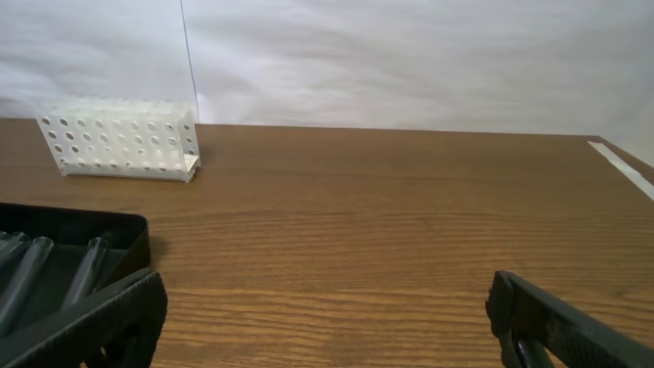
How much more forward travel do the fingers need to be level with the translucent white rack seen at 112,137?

333 mm.

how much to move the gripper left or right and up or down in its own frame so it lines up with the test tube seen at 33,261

Left by 280 mm and down by 137 mm.

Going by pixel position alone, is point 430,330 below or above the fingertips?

Below.

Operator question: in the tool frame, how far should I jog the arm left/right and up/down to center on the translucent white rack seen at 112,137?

Left by 283 mm and down by 74 mm.

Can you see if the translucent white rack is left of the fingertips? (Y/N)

Y.

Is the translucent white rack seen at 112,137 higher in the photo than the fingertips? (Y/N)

Y.

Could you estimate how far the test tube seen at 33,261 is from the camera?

314 mm.

